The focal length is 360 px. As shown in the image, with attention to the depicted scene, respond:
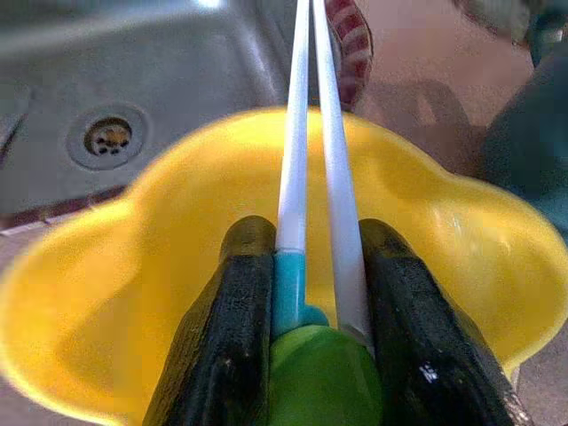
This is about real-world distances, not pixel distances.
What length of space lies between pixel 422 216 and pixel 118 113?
37.1 centimetres

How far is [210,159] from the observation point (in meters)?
0.112

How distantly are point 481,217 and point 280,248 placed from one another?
0.068 m

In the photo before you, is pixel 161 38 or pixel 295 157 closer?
pixel 295 157

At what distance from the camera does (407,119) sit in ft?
0.642

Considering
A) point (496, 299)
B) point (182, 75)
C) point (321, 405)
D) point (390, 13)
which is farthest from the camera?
point (182, 75)

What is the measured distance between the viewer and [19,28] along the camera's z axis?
1.269 feet

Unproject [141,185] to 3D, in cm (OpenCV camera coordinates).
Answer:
(-4.1, -0.8, 10.3)

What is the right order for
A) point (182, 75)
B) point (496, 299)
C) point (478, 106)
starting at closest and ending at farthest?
point (496, 299), point (478, 106), point (182, 75)

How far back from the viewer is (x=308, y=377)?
0.063 meters

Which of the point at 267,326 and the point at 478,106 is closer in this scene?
the point at 267,326

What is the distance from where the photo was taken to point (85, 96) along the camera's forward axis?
0.396 meters

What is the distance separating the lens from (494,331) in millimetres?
101

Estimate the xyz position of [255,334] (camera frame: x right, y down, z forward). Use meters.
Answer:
(-0.005, 0.020, 0.058)

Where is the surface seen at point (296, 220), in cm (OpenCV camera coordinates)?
(0.3, 0.2, 8.4)

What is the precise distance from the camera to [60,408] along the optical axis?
0.082 metres

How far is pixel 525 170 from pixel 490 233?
0.063 metres

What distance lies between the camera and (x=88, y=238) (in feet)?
0.320

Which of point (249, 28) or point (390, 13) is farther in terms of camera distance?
point (249, 28)

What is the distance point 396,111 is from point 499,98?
62mm

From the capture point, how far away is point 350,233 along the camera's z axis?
3.30 inches

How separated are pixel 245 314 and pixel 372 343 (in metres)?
0.027
